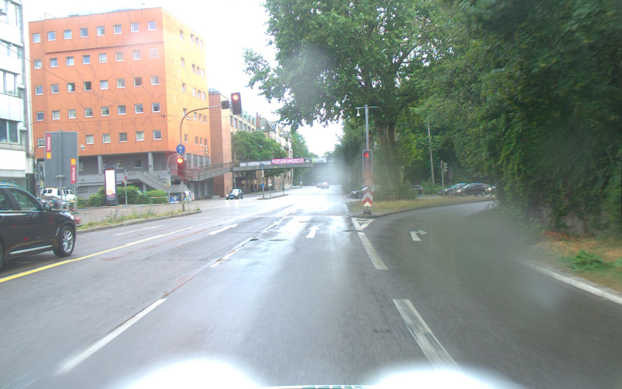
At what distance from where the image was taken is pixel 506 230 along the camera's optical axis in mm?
14504

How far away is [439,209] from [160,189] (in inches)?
1840

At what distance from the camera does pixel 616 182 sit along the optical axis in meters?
12.4

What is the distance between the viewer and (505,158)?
55.8 ft

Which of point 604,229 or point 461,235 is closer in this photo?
point 604,229

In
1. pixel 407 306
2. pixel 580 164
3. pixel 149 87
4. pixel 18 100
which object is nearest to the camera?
pixel 407 306

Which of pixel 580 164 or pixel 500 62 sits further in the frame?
pixel 580 164

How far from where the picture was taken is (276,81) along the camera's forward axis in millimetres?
37432

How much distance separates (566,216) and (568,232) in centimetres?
111

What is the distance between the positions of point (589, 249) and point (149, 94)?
254 feet

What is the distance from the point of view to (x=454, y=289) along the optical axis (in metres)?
7.92

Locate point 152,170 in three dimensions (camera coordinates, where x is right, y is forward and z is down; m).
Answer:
(-24.97, 79.85, -3.09)

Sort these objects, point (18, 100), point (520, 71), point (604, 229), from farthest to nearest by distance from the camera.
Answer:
point (18, 100) → point (604, 229) → point (520, 71)

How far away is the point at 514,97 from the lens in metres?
12.1

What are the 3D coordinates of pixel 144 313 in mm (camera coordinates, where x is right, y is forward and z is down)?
(-2075, 6336, 1405)

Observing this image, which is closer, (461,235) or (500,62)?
(500,62)

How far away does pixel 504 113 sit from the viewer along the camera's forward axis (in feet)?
55.9

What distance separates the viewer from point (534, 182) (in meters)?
16.1

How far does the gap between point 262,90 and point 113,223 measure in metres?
19.4

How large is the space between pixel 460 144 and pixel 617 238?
1244 centimetres

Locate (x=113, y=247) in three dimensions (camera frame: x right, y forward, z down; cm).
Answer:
(-532, 1371, 141)

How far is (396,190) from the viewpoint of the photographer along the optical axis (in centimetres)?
4457

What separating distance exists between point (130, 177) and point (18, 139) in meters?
37.4
